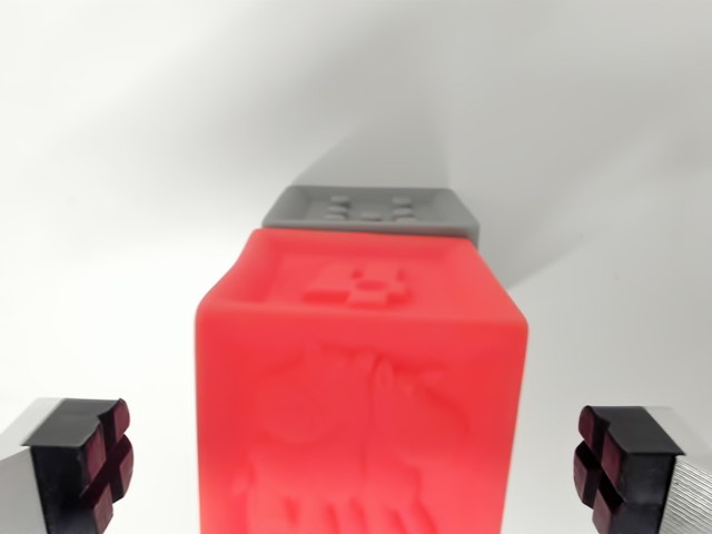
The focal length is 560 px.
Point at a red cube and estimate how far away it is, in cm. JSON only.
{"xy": [362, 355], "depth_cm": 9.4}
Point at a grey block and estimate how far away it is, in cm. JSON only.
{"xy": [379, 210], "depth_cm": 17.6}
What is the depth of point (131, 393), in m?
0.215
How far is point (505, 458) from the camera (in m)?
0.097
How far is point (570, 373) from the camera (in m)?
0.209
